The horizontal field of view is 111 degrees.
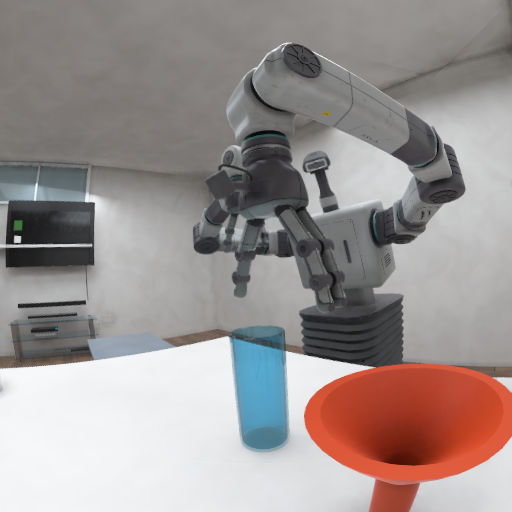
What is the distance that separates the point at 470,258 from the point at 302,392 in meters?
2.093

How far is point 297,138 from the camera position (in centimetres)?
303.7

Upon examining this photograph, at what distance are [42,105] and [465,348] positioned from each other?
449.3 cm

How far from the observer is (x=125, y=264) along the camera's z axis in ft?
11.726

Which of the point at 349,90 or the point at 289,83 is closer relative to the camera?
the point at 289,83

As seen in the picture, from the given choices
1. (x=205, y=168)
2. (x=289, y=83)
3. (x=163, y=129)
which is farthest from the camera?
(x=205, y=168)

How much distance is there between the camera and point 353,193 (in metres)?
2.504

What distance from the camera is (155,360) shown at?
58.6 centimetres

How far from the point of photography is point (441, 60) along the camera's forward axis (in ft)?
4.911

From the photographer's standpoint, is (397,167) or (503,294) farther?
(397,167)

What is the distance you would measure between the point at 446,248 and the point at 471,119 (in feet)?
3.834

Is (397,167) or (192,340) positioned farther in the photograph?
(192,340)

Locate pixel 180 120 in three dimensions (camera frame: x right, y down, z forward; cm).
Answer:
(-85.0, -152.6, 262.1)

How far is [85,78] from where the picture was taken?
158.5 cm

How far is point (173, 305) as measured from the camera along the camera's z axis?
401.7cm

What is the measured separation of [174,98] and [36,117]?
1.568 meters

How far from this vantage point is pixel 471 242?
1.635 metres

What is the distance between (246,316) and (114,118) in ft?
10.437

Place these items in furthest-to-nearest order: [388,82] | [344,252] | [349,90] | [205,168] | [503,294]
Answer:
[205,168]
[388,82]
[503,294]
[344,252]
[349,90]

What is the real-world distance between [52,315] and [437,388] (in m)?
3.680

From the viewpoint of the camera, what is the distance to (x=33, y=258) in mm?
2540

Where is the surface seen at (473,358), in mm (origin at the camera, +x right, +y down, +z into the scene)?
(1825, 860, 1564)

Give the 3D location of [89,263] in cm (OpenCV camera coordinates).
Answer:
(-223.6, 10.1, 305.8)
